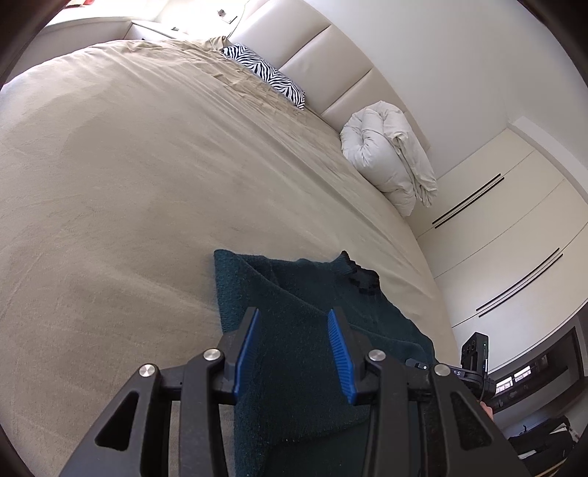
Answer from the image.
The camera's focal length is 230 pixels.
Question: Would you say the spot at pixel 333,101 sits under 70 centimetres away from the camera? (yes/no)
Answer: no

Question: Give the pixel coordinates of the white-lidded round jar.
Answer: no white-lidded round jar visible

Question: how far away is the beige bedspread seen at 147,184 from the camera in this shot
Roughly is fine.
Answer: 15 centimetres

